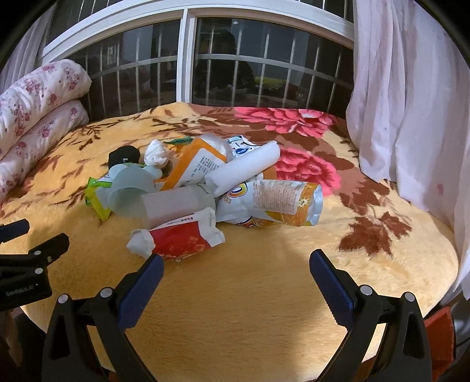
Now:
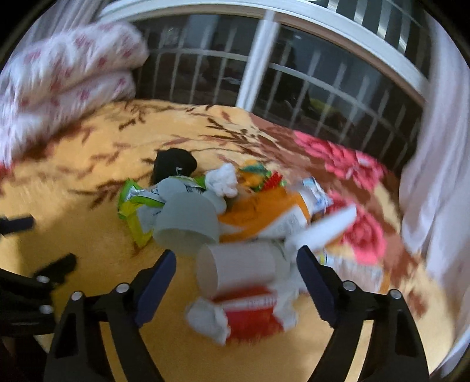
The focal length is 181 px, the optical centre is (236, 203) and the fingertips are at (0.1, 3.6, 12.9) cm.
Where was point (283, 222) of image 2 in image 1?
[198, 166]
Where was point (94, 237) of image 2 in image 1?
[71, 225]
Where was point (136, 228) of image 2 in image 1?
[99, 207]
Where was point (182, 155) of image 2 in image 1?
[127, 149]
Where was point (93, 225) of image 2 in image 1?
[70, 218]
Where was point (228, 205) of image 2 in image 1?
[164, 172]
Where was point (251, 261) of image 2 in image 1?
[174, 197]
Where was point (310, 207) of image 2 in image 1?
[220, 149]
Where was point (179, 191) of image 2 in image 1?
[122, 169]
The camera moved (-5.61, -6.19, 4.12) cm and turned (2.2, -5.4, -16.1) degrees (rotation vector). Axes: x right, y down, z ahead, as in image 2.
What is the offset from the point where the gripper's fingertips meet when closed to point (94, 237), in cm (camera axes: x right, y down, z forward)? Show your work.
Match in image 1: (71, 225)
Lens distortion: too large to triangulate
Estimated depth ≈ 14.9 cm
Right of the camera ≈ -15.5 cm
Down from the camera ≈ 3.7 cm
From the fingertips = (right, down, depth) - fingertips = (-15.5, 3.7, 14.9) - (0.1, 3.6, 12.9) = (-15.6, 0.1, 2.0) cm
Is that point where the fingertips would close? no
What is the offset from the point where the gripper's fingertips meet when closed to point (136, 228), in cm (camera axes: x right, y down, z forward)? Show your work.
Match in image 1: (99, 207)
Lens distortion: too large to triangulate
Estimated depth ≈ 15.6 cm
Right of the camera ≈ -9.8 cm
Down from the camera ≈ 2.5 cm
From the fingertips = (right, down, depth) - fingertips = (-9.8, 2.5, 15.6) - (0.1, 3.6, 12.9) = (-9.9, -1.1, 2.7) cm
Is that point where the fingertips would close? no
